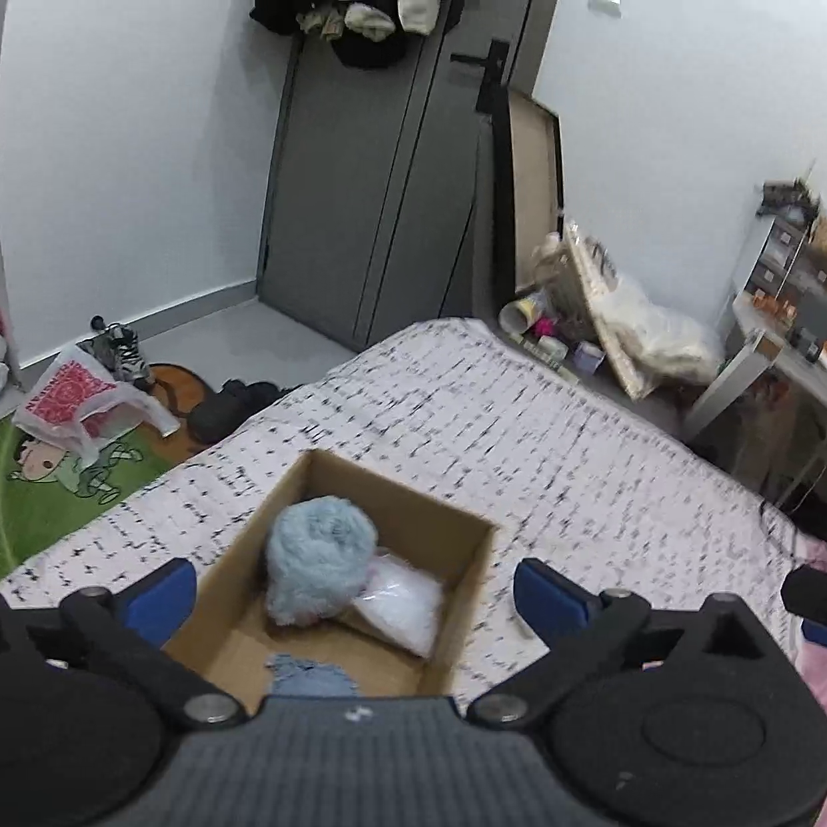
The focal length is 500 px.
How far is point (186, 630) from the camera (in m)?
0.261
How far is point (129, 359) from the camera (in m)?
1.182
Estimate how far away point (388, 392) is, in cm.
59.8
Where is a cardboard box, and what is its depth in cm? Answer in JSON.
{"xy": [227, 642], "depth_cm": 33.3}
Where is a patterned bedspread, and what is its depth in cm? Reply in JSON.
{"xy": [582, 485], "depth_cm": 54.1}
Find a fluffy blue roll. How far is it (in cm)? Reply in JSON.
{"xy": [320, 546], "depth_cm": 33.2}
